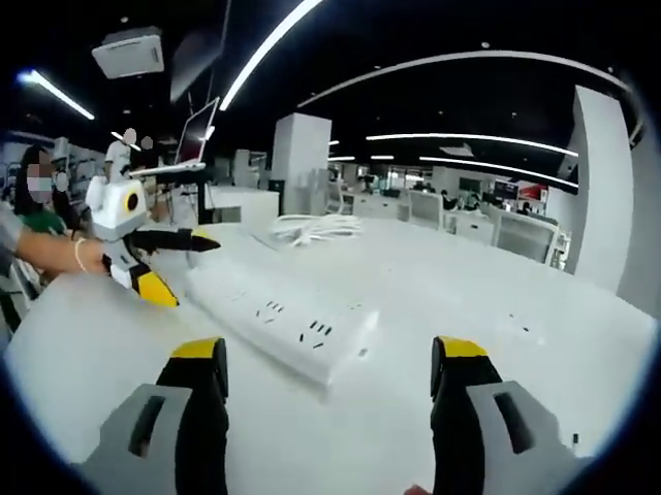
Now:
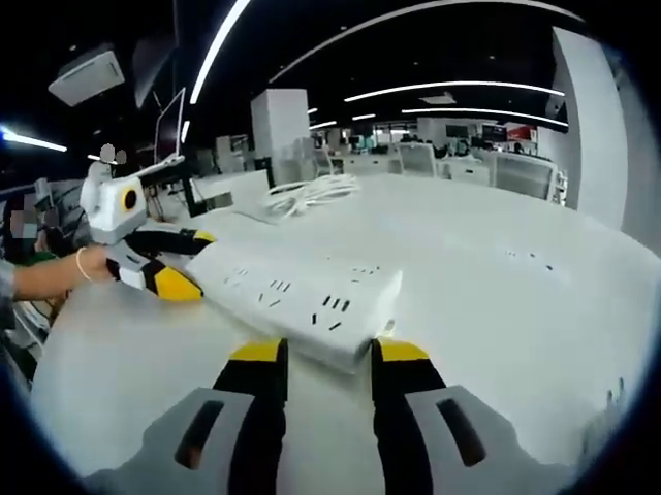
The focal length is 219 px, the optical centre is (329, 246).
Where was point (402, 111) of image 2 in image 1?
[419, 158]
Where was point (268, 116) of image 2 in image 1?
[290, 139]
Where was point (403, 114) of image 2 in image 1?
[420, 161]
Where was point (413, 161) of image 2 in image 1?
[422, 209]
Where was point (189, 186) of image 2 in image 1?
[203, 191]
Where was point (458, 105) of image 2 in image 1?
[474, 159]
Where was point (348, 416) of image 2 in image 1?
[312, 424]
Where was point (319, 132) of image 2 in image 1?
[336, 165]
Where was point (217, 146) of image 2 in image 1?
[236, 158]
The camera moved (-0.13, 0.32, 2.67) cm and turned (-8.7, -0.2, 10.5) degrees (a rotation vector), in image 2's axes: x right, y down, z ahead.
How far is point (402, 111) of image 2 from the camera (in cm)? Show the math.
Match in image 1: (419, 158)
Lens distortion: too large to triangulate
Depth ≈ 435.3 cm
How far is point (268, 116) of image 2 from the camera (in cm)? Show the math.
Match in image 1: (290, 139)
Lens distortion: too large to triangulate
Depth ≈ 388.1 cm
